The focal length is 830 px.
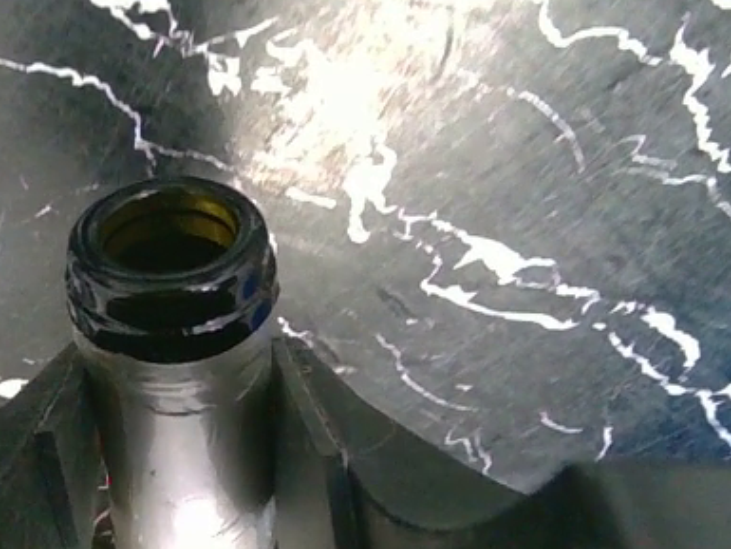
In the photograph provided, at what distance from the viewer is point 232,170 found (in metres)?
0.168

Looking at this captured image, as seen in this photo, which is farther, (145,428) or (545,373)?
(545,373)

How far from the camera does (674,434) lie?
257 mm

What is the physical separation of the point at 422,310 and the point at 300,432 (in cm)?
11.1

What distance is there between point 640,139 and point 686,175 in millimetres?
16

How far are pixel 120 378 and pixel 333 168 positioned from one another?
7.7 centimetres

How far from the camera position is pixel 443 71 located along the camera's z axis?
166 millimetres

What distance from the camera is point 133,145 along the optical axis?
15.9 cm

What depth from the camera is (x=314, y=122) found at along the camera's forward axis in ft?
0.544

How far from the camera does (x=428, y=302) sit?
0.203 meters

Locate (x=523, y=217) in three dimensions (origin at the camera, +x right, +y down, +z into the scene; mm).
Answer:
(34, -13, 194)

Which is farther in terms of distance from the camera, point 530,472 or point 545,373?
point 530,472

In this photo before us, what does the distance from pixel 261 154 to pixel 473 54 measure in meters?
0.046

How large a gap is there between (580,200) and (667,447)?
0.327ft

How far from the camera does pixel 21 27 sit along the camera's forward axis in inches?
5.44

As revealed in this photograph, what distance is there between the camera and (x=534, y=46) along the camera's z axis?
0.168 meters

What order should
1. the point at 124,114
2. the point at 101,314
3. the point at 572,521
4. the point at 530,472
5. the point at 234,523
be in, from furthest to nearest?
1. the point at 530,472
2. the point at 124,114
3. the point at 234,523
4. the point at 101,314
5. the point at 572,521

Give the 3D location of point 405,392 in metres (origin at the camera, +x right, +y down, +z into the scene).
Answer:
(0.009, 0.030, 0.221)

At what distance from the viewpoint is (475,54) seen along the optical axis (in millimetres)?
166

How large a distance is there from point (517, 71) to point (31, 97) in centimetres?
9.6

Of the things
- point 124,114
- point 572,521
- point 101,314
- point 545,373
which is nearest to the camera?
point 572,521

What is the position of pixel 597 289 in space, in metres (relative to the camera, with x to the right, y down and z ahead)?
(0.054, 0.003, 0.213)
